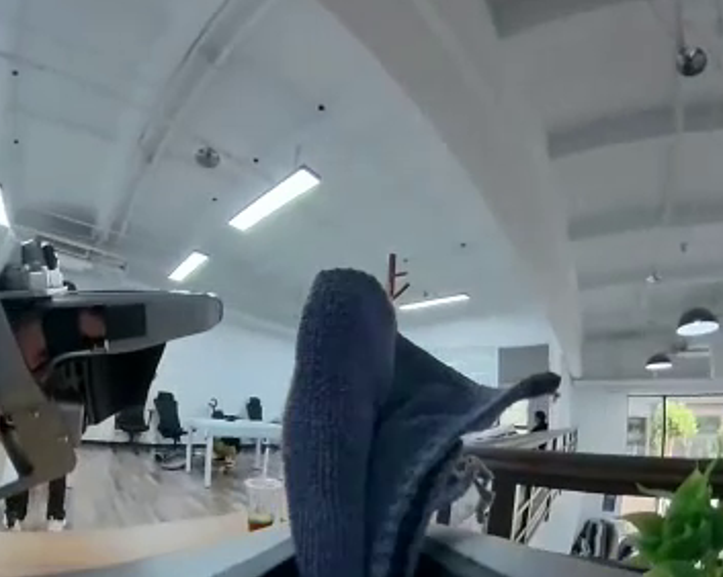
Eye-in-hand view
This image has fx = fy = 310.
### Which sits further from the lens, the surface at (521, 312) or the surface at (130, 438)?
the surface at (521, 312)

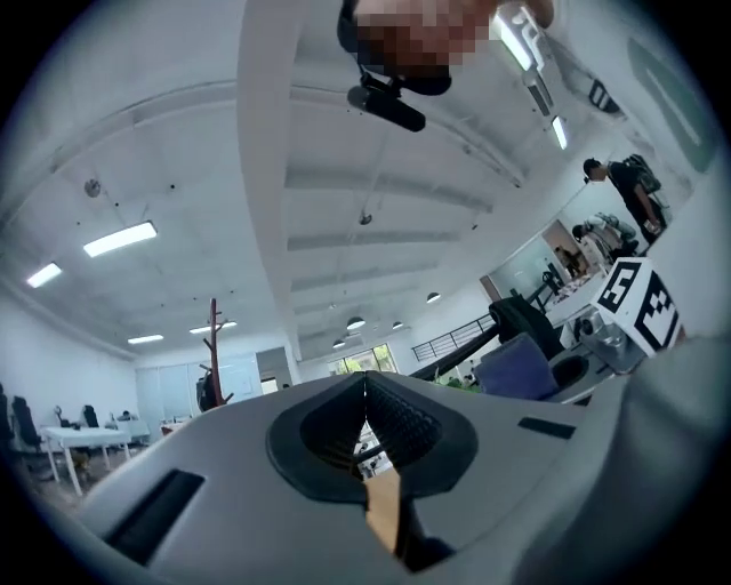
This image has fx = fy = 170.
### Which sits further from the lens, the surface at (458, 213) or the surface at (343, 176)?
the surface at (458, 213)

